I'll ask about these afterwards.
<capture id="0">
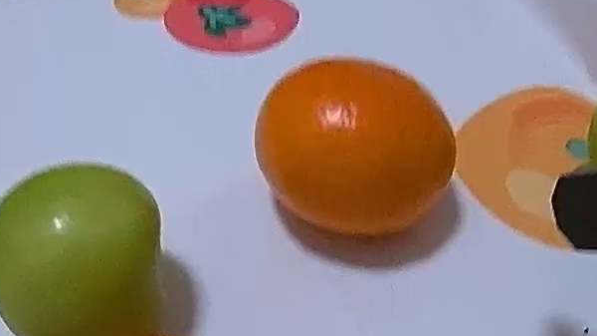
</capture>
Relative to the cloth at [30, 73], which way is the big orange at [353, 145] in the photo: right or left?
Right.
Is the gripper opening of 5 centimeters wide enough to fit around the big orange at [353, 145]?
No.
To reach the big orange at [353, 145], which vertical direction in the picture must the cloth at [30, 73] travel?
Down.
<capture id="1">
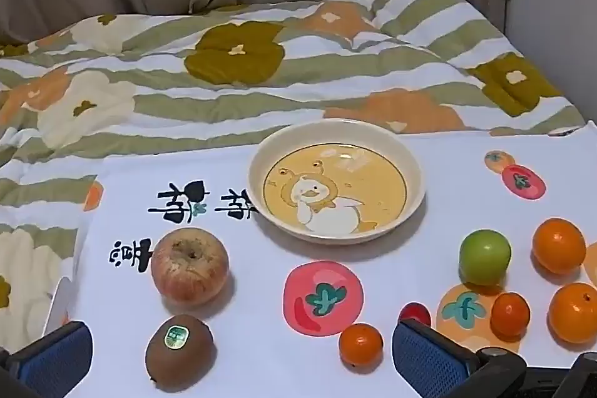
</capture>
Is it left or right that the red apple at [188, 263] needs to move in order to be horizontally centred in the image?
Right.
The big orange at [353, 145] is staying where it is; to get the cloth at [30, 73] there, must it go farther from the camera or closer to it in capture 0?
Closer.
